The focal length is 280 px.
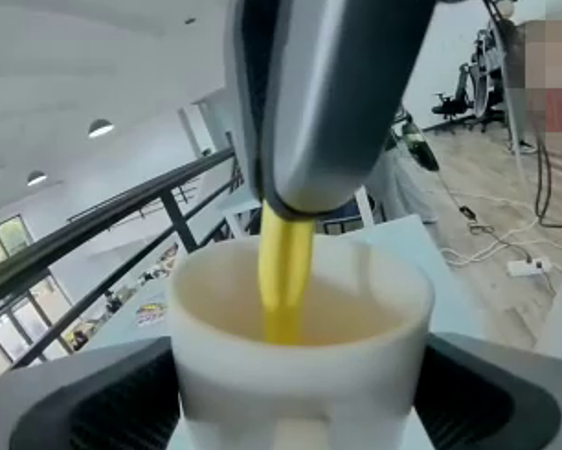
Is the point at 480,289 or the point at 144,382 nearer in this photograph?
the point at 144,382

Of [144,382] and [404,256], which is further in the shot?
[404,256]

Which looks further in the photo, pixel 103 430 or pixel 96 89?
pixel 96 89

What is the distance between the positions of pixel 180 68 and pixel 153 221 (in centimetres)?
343.1

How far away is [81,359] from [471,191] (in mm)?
3048

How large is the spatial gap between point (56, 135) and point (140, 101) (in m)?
2.30

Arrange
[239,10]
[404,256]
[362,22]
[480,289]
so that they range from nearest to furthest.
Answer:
[362,22], [239,10], [404,256], [480,289]

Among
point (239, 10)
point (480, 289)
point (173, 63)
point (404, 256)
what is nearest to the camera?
point (239, 10)

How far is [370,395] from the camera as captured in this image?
0.06m

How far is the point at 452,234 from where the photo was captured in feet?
6.40

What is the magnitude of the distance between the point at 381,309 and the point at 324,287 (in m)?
0.02

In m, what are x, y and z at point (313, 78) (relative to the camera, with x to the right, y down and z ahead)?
(0.006, -0.030, 0.051)

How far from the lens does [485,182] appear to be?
94.81 inches

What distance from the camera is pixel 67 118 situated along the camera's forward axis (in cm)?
518.1

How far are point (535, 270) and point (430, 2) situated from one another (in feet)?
6.18

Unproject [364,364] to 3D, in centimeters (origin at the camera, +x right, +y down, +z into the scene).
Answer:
(1.7, 2.9, 5.2)

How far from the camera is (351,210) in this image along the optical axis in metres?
1.58

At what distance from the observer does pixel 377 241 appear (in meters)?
0.55

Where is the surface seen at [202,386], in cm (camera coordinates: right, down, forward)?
(-2.0, 4.0, 6.3)

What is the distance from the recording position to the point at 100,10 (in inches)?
116.89

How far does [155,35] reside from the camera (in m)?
4.45

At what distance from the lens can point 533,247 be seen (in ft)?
4.67

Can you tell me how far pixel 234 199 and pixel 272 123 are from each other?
1.54 m
